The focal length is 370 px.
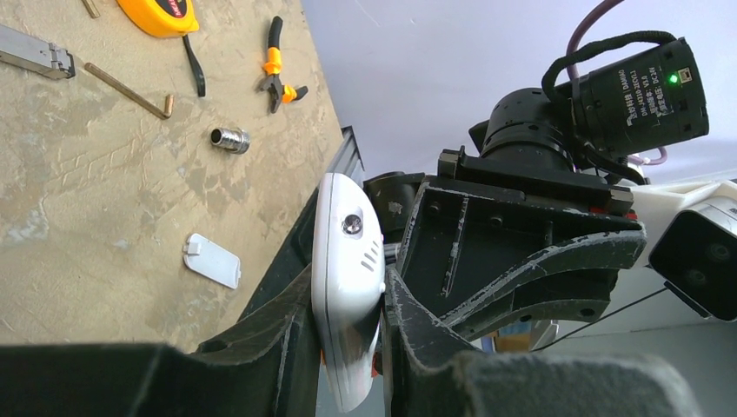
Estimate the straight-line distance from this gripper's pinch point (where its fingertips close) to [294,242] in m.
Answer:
0.292

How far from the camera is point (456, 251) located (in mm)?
170

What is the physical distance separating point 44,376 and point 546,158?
21.7 centimetres

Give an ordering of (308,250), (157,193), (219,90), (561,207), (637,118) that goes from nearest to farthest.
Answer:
(561,207) → (637,118) → (157,193) → (219,90) → (308,250)

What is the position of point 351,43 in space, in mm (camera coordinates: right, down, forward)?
(-41, -305, 675)

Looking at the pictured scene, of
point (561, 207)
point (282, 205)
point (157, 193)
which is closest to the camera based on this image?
point (561, 207)

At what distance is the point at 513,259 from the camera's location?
16.8cm

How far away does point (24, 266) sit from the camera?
16.5cm

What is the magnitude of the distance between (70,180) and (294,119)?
12.83 inches

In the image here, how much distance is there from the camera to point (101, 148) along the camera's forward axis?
212mm

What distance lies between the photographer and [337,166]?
0.642 meters

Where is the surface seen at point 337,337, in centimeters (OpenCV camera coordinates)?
(-1.0, 3.4, 10.1)

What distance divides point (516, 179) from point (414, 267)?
0.219 ft

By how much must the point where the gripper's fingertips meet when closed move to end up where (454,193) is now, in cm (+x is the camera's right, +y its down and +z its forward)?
(4.6, -3.3, 2.9)

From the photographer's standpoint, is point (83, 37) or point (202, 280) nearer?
point (83, 37)

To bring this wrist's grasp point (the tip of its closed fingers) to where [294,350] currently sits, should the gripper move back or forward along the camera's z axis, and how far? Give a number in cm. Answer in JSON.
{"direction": "back", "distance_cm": 7.4}

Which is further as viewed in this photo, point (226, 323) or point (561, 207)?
point (226, 323)

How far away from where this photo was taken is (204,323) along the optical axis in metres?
0.267

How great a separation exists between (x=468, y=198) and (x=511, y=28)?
58.5cm

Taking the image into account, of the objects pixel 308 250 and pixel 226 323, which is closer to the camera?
pixel 226 323

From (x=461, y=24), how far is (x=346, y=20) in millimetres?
202

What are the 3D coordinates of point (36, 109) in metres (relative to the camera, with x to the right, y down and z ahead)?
(-0.166, -0.050, 0.182)

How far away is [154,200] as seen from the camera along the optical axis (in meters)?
0.243

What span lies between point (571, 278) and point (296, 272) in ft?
1.003

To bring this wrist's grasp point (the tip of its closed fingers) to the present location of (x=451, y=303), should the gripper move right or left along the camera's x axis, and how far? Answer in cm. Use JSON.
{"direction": "right", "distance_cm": 4.0}

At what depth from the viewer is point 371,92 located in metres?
0.717

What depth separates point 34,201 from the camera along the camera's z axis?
0.174 metres
